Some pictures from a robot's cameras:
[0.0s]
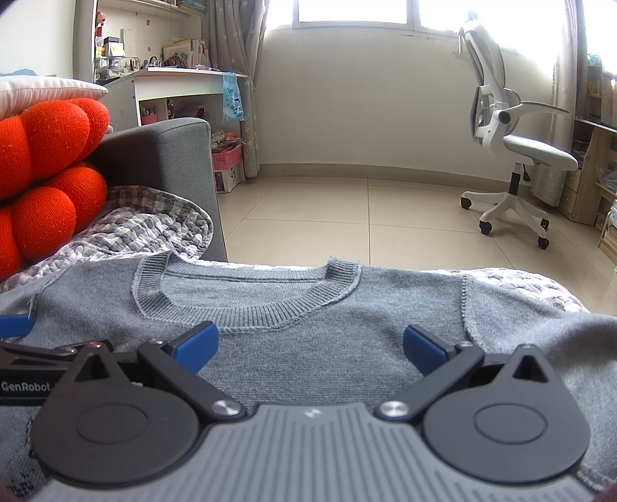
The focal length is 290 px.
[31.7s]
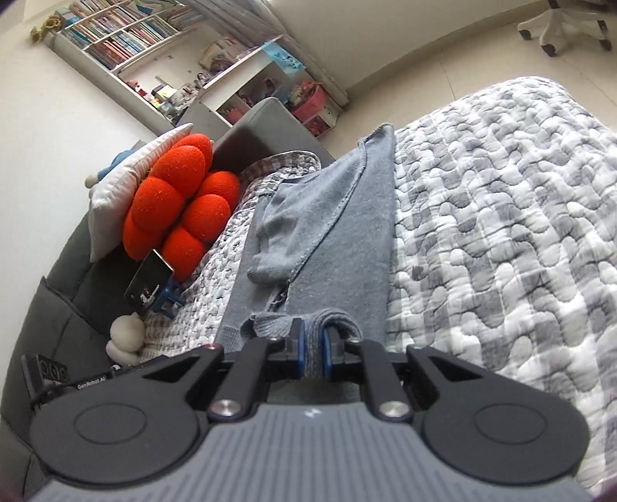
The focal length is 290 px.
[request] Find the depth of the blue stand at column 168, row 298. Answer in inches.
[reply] Roughly 22.0 inches.
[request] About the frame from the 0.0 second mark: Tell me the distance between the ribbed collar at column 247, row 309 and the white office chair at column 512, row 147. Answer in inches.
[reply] Roughly 48.8 inches.
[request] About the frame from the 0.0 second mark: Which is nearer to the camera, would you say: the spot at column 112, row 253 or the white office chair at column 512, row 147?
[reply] The spot at column 112, row 253.
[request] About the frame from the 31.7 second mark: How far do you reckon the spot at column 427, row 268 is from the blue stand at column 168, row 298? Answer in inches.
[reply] Roughly 21.3 inches.
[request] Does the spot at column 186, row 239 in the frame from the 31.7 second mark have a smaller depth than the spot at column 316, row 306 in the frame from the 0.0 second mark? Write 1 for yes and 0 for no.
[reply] 0
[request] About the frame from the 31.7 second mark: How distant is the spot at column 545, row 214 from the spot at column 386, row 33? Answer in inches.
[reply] Roughly 77.6 inches.
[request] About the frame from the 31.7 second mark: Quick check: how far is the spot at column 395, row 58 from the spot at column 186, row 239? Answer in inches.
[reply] Roughly 72.8 inches.
